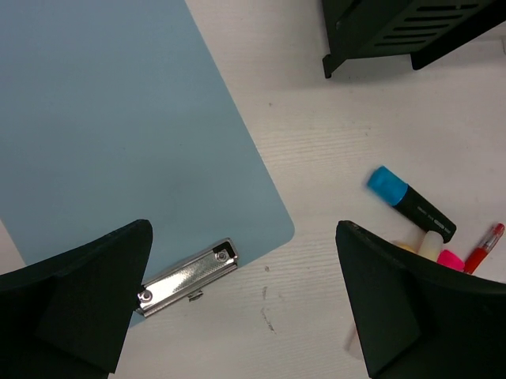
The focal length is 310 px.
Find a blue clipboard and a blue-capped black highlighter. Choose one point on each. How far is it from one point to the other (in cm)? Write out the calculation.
Blue clipboard: at (123, 130), depth: about 26.7 cm
Blue-capped black highlighter: at (385, 185), depth: about 29.1 cm
Offset in the image plane: about 24.2 cm
Depth offset = 29.1 - 26.7 = 2.4 cm
Straight-line distance = sqrt(offset in the image plane^2 + depth offset^2) = sqrt(24.2^2 + 2.4^2) = 24.3 cm
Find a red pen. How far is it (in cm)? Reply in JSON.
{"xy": [491, 238], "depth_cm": 32.6}
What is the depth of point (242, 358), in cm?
28.0
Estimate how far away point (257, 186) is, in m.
0.286
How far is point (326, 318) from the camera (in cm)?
29.4
